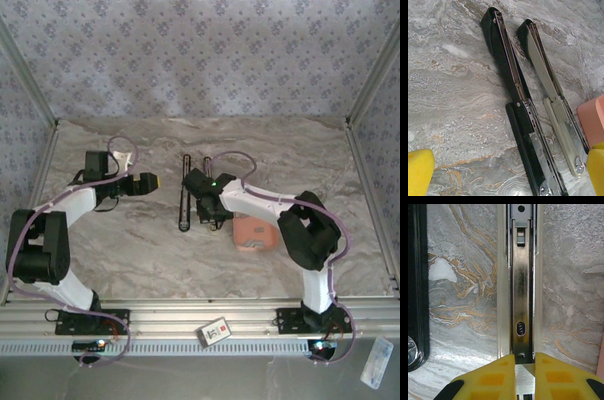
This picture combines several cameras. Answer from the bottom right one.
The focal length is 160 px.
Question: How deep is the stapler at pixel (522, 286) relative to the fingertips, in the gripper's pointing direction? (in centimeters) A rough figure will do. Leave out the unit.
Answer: 2

